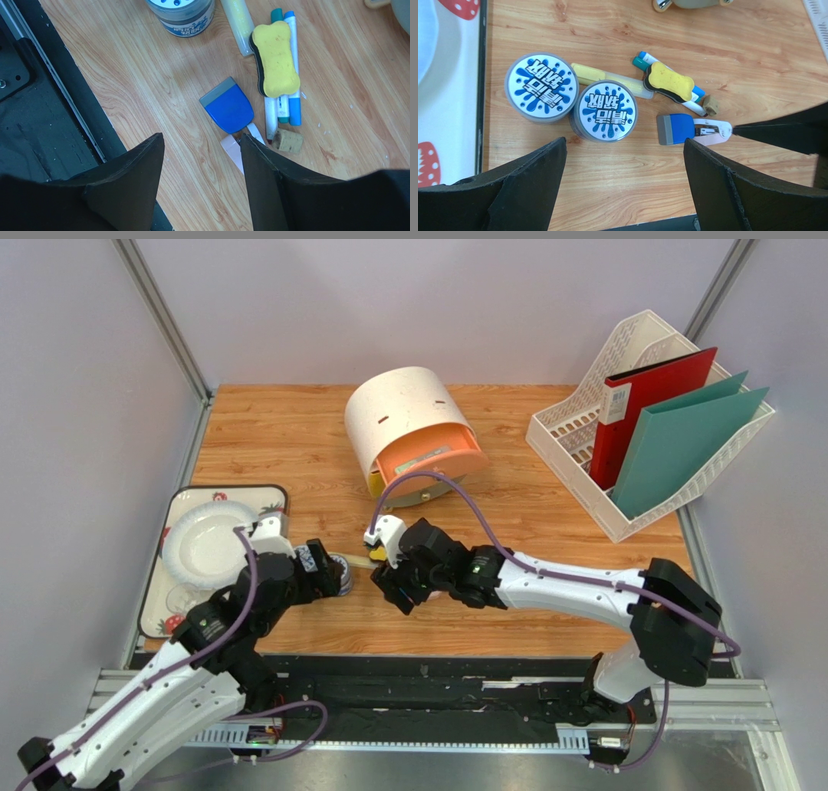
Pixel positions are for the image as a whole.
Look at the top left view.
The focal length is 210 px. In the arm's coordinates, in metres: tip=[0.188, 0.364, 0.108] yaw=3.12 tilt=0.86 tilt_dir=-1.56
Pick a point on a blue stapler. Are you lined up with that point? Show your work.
Blue stapler: at (227, 106)
Where the gripper would land if it went straight down: (205, 128)
Gap right in the image: about 0.022 m
Gap up in the image: about 0.024 m
Image right, in the arm's axes = (cos(yaw), sin(yaw)) = (cos(3.12), sin(3.12)) = (-1.000, 0.022)
Image up, in the arm's axes = (-sin(yaw), cos(yaw)) = (-0.022, -1.000)
Move = gap right * image right + gap up * image up = 0.022 * (-1.000, 0.022) + 0.024 * (-0.022, -1.000) = (-0.023, -0.024) m
New position = tip + move = (0.188, 0.364) + (-0.023, -0.024) = (0.165, 0.340) m
Length of the move = sqrt((-0.023)^2 + (-0.024)^2) = 0.033 m
Lined up (within 0.02 m)? 0.033 >= 0.02, so no
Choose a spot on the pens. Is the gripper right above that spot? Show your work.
Pens: at (295, 108)
Where the gripper would land if it went straight down: (205, 128)
Gap right in the image: about 0.096 m
Gap up in the image: about 0.022 m
Image right, in the arm's axes = (cos(yaw), sin(yaw)) = (cos(3.12), sin(3.12)) = (-1.000, 0.022)
Image up, in the arm's axes = (-sin(yaw), cos(yaw)) = (-0.022, -1.000)
Move = gap right * image right + gap up * image up = 0.096 * (-1.000, 0.022) + 0.022 * (-0.022, -1.000) = (-0.096, -0.020) m
New position = tip + move = (0.188, 0.364) + (-0.096, -0.020) = (0.092, 0.344) m
Length of the move = sqrt((-0.096)^2 + (-0.020)^2) = 0.098 m
Lined up (within 0.02 m)? 0.098 >= 0.02, so no
